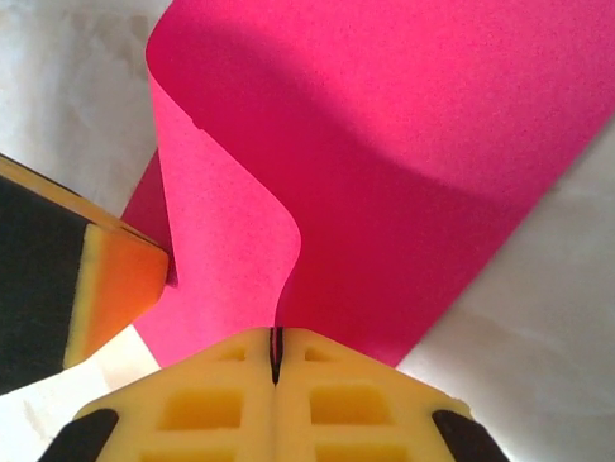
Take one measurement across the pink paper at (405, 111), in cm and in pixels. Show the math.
Real span ≈ 11.3 cm
Edges: (156, 111), (614, 111)
Span in pixels = 614 - 156 = 458 px
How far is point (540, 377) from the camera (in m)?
0.09
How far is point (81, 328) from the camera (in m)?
0.12
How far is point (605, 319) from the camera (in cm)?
8.9
